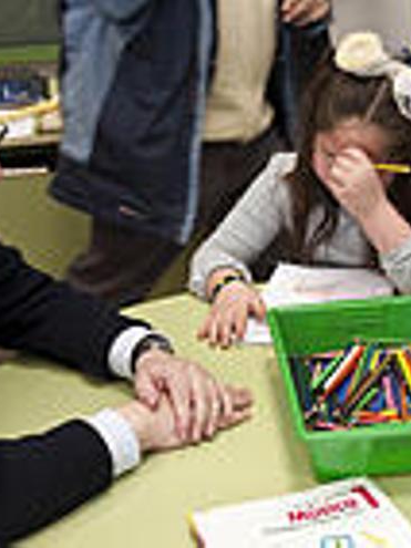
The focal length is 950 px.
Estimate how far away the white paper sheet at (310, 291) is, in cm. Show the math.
Edges: (243, 341), (391, 283)
Real size ≈ 26.9 cm
Size in the image = √((391 − 243)² + (341 − 283)²) = 159 px
Distance from the camera = focal length × real size ÷ size in the image = 950 × 26.9 ÷ 159 = 160.7 cm
